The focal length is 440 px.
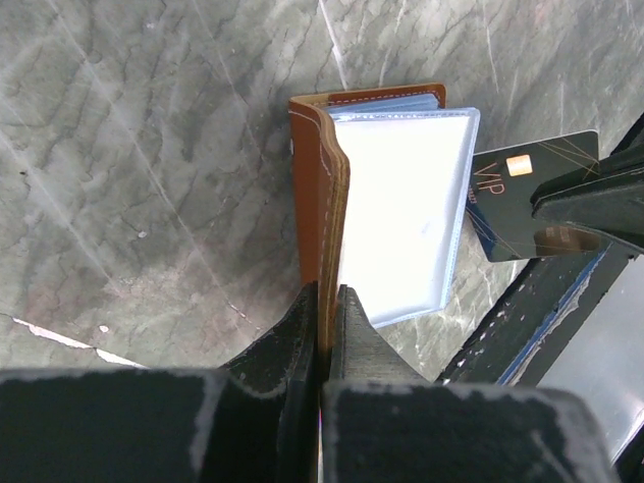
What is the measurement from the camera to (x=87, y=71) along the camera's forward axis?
0.410 ft

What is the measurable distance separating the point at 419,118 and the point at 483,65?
6.9 cm

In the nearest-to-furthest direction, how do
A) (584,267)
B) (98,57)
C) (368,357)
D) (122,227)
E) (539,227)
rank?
(368,357) → (98,57) → (122,227) → (539,227) → (584,267)

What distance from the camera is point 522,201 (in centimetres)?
18.8

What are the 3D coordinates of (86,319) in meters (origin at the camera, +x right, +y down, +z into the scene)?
(-0.079, 0.026, 0.152)

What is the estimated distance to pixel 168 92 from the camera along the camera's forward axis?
0.137m

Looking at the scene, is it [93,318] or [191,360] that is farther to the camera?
[191,360]

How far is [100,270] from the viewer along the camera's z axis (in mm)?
148

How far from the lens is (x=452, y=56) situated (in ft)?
0.606

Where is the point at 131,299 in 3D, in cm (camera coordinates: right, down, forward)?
(-6.6, 2.0, 15.7)

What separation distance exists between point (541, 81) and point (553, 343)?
216 millimetres

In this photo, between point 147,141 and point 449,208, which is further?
point 449,208

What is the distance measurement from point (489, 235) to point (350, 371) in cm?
15.4

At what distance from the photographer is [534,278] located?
29.0cm

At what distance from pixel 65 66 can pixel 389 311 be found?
14.6 centimetres

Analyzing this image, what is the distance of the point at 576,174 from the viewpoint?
168 mm

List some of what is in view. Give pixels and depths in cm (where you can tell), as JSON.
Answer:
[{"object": "upright brown cover", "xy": [313, 191]}, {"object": "black card", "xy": [523, 200], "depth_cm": 18.7}]

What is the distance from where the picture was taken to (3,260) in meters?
0.133
